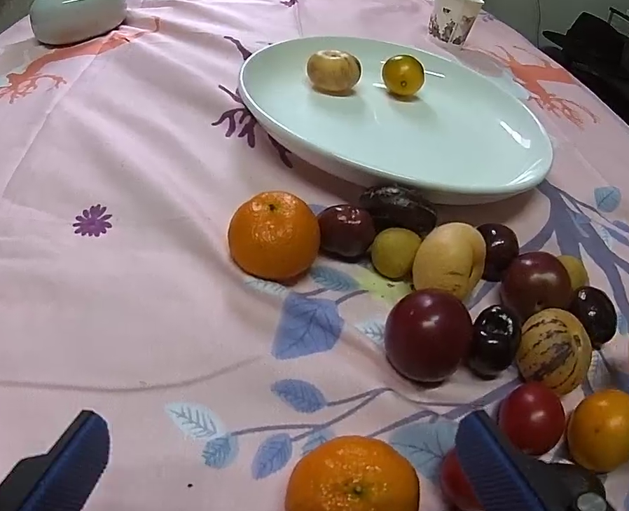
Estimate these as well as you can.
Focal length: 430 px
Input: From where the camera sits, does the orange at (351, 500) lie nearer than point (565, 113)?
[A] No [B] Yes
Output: [B]
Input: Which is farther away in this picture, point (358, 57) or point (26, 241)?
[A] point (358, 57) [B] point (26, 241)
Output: [A]
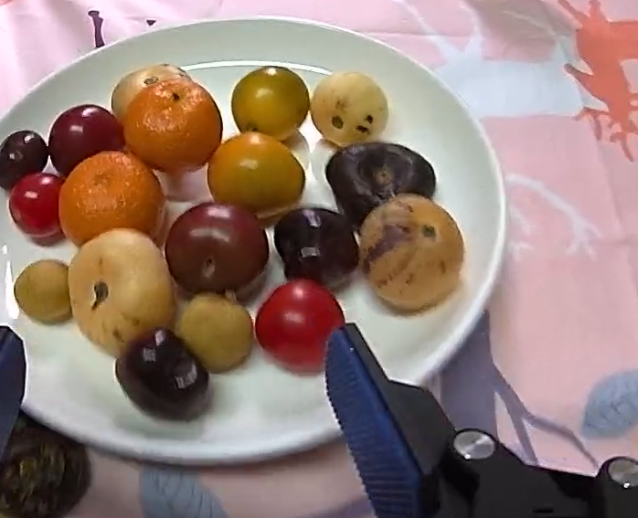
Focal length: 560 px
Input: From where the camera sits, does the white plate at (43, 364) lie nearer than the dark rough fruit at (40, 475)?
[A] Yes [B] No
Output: [B]
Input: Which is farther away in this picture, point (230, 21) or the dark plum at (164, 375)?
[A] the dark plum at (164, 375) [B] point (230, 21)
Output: [B]
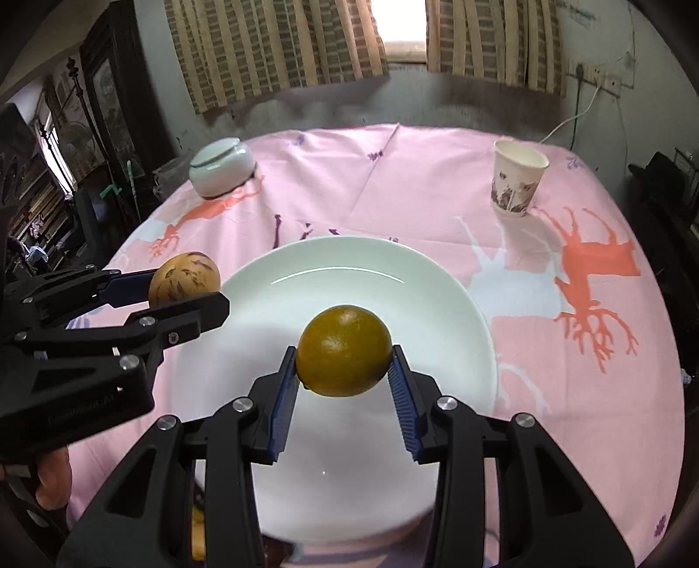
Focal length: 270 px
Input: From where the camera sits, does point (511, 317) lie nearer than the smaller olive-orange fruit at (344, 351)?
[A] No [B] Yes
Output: [A]
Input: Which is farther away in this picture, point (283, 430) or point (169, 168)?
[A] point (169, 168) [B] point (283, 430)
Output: [A]
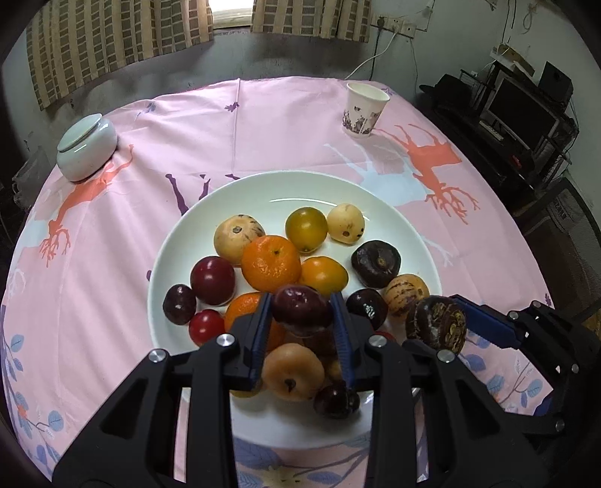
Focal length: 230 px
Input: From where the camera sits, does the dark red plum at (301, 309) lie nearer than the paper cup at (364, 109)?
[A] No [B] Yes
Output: [B]
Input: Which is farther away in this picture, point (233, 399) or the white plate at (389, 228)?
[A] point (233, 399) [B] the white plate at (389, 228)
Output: [B]
